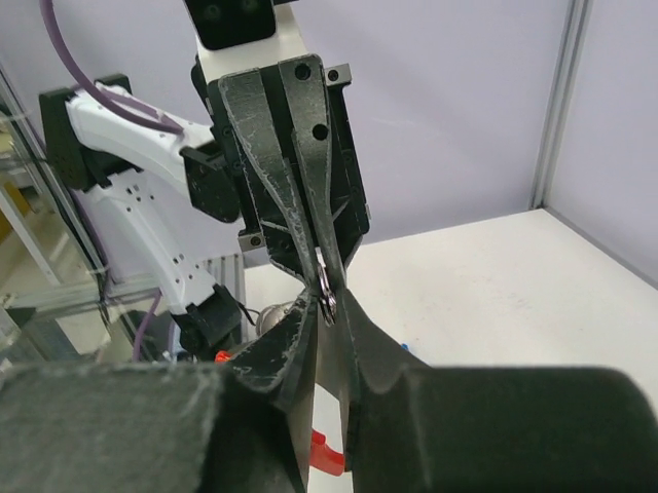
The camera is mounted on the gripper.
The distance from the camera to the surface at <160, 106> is 70.2 centimetres.
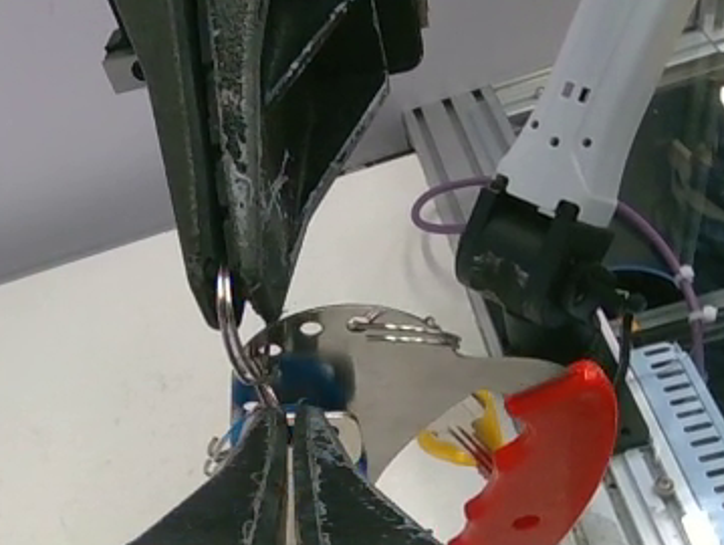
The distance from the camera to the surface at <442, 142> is 75.6 centimetres.
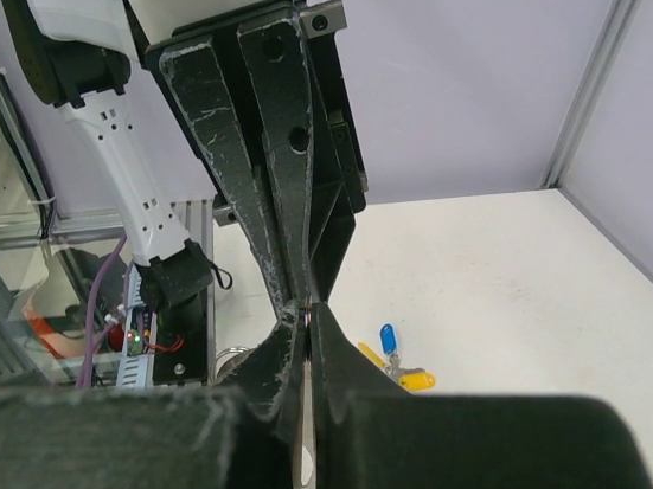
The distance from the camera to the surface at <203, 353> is 61.2 centimetres.
